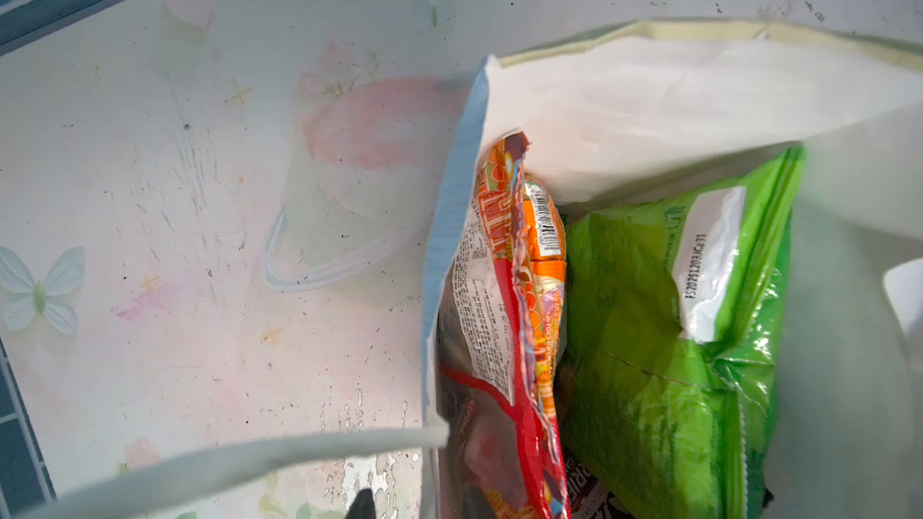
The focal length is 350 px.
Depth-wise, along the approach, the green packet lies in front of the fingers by 7 cm.
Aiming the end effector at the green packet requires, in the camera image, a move up.
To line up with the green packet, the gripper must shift right.
